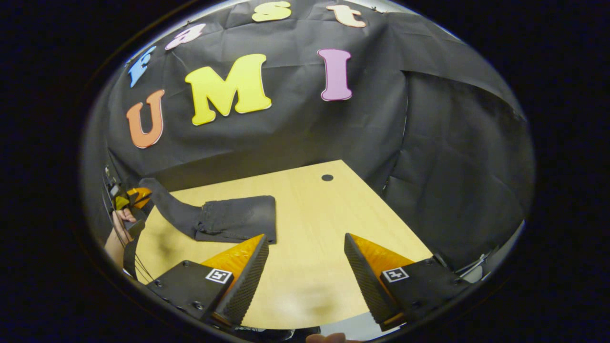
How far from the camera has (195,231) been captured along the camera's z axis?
41.2cm

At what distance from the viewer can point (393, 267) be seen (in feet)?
0.247

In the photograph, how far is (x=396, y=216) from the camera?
452mm

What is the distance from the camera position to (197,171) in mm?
654

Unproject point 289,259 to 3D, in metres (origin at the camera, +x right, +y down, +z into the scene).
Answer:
(-0.047, 0.266, 0.367)

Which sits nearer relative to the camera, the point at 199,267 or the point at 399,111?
the point at 199,267

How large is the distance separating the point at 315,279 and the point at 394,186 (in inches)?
38.59

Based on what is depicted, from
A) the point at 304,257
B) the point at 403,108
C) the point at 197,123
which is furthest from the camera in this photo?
the point at 403,108

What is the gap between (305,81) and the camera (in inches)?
21.51

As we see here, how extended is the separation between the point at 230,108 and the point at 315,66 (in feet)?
1.388

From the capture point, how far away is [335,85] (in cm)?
57.9

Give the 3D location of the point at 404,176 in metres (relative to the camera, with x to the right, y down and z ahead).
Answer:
(0.692, 0.008, 0.908)

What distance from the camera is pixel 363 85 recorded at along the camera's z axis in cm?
60.1

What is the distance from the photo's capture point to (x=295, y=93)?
57.0 centimetres

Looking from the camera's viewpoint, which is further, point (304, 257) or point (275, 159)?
point (275, 159)

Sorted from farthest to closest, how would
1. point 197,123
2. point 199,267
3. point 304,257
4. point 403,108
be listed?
1. point 403,108
2. point 197,123
3. point 304,257
4. point 199,267

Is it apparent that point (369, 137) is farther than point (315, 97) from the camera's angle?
Yes

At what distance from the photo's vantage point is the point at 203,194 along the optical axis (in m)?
0.660

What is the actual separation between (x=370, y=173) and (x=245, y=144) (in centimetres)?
76.3

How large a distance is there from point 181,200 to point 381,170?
1.256 meters

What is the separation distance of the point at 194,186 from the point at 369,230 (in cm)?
90.1

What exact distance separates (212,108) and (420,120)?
1.071 metres

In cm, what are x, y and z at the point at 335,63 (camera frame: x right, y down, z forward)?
(13.8, -58.3, 51.1)
